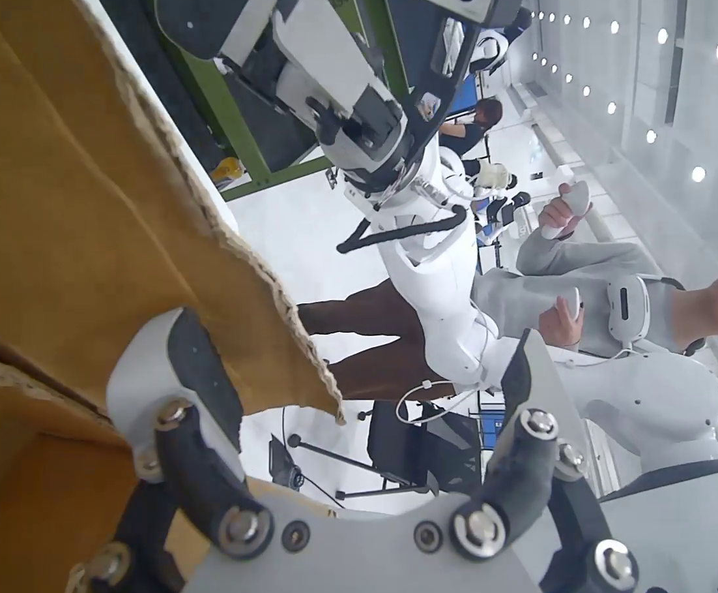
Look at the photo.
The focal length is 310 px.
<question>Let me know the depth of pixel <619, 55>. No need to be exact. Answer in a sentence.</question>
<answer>The depth is 3.9 metres.</answer>
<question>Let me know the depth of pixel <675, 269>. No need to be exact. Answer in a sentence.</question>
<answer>The depth is 3.4 metres.</answer>
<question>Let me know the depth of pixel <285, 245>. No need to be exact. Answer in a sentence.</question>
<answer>The depth is 1.6 metres.</answer>
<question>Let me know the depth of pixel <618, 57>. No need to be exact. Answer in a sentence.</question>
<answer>The depth is 3.9 metres.</answer>
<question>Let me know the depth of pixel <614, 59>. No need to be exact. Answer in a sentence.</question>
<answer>The depth is 4.0 metres.</answer>
